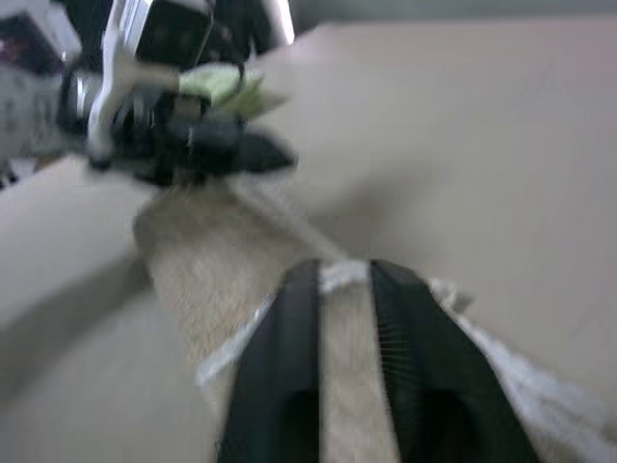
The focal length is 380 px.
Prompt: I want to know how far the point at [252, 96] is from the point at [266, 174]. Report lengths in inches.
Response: 13.6 in

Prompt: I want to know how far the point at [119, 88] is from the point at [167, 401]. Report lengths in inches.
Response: 7.3 in

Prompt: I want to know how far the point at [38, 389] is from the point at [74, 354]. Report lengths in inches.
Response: 1.1 in

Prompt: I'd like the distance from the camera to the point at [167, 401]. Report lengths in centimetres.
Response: 21.5 cm

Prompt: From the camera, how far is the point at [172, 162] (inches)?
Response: 9.2 in

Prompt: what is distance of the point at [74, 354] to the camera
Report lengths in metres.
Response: 0.265 m

